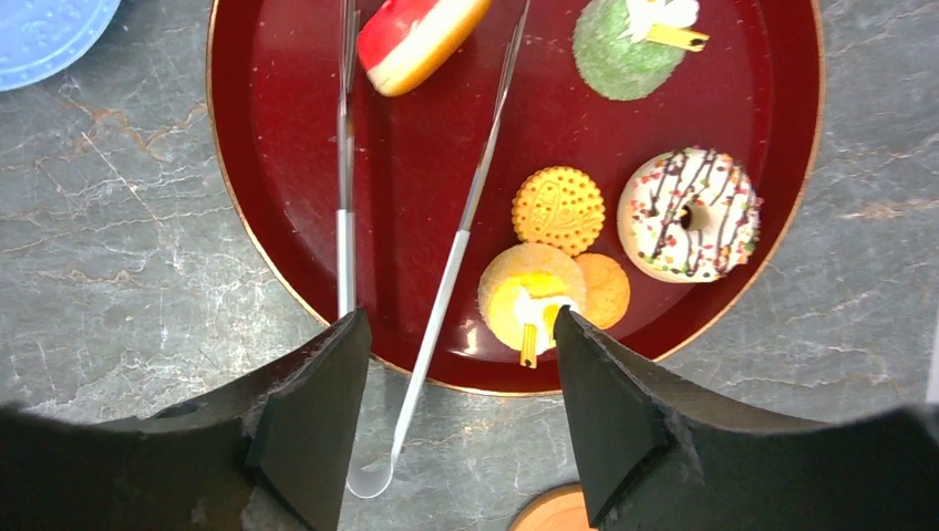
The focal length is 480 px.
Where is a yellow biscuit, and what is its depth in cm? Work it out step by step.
Pixel: (558, 212)
Opposite edges: (517, 195), (603, 221)
Apparent size = sqrt((603 - 517)**2 + (221 - 195)**2) = 90 px
Physical size ~ 4.7 cm
Distance from the camera = focal length * physical size / apparent size = 480 * 4.7 / 90 = 25.1 cm
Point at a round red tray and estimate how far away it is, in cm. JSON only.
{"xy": [734, 104], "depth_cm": 26.1}
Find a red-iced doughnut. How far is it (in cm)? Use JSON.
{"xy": [415, 32], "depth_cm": 20.0}
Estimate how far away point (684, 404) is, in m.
0.078
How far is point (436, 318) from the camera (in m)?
0.235
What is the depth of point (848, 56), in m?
0.267
